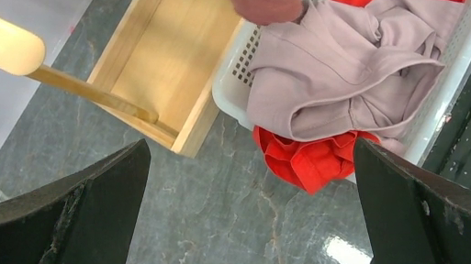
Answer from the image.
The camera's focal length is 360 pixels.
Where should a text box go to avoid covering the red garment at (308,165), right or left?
left

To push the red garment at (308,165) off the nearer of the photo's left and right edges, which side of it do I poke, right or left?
left

